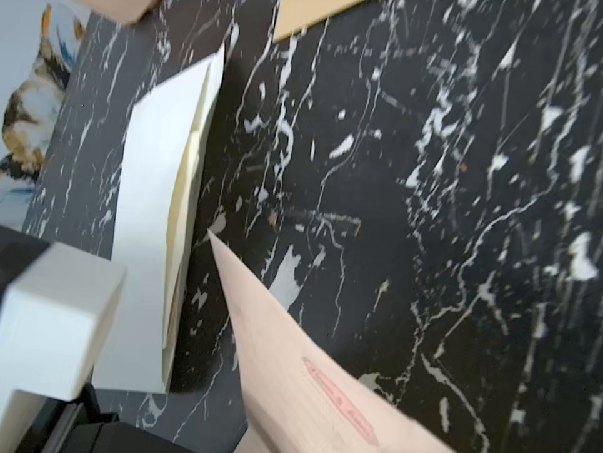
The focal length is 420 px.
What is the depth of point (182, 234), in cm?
26.7
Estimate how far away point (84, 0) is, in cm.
37.0
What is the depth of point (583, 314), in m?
0.13
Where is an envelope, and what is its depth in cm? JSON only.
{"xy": [169, 117], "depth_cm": 30.7}
